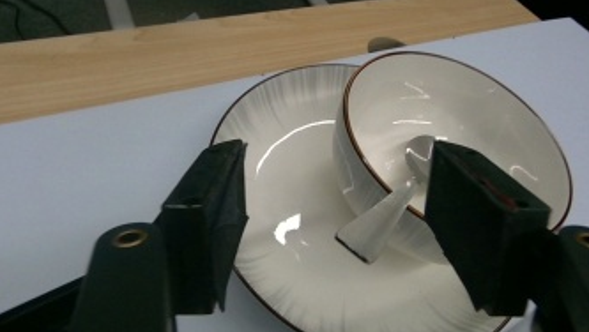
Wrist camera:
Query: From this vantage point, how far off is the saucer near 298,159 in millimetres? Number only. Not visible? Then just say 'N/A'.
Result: 233
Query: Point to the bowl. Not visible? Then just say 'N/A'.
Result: 494,126
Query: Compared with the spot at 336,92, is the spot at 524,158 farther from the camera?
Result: No
